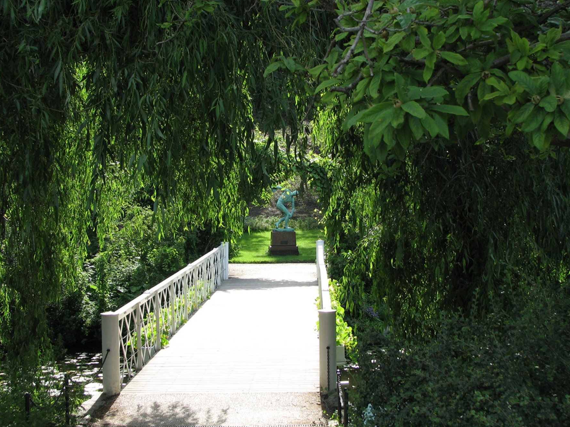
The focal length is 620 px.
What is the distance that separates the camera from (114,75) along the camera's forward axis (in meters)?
4.38

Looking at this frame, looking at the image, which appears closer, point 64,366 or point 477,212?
point 477,212

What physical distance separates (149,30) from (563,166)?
11.3 feet

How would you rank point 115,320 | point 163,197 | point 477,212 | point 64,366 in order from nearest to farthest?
point 163,197, point 477,212, point 115,320, point 64,366

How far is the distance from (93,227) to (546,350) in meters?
5.64

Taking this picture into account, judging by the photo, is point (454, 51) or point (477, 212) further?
point (477, 212)

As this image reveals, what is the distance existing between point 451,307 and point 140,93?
3125 millimetres

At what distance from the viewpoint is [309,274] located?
19.3m

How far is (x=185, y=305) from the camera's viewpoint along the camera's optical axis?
1227 centimetres

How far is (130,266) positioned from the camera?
1654cm

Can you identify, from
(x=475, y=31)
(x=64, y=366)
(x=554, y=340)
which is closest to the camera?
(x=475, y=31)

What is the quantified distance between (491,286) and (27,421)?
13.3 ft

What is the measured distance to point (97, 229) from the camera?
299 inches

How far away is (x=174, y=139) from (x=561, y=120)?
2577 mm

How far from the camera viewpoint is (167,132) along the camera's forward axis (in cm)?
427

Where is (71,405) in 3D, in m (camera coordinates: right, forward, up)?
(-2.17, 6.32, -1.95)

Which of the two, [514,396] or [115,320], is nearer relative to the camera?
[514,396]

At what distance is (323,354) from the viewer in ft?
23.3

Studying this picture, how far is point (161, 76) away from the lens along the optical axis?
4.28 m

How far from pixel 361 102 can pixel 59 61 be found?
2500 millimetres

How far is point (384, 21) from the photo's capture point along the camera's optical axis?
2919 mm

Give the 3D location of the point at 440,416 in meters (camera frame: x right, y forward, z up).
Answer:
(0.81, 3.21, -1.05)

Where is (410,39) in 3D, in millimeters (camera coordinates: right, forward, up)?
(559, 2782, 779)
